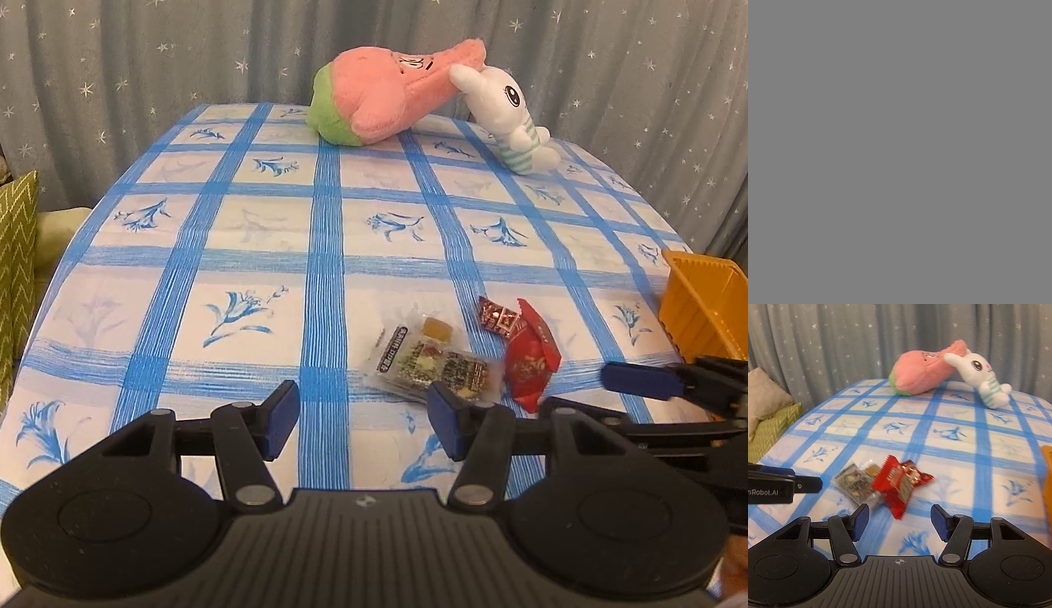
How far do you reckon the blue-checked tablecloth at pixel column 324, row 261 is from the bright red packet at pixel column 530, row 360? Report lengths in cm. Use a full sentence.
The segment joining the blue-checked tablecloth at pixel column 324, row 261 and the bright red packet at pixel column 530, row 360 has a length of 17.5 cm.

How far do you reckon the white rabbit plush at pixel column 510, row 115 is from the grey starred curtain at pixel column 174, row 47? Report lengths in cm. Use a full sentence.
The segment joining the white rabbit plush at pixel column 510, row 115 and the grey starred curtain at pixel column 174, row 47 has a length of 59.6 cm.

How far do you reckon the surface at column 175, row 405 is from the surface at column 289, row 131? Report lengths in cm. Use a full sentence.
The segment joining the surface at column 175, row 405 and the surface at column 289, row 131 has a length of 42.0 cm.

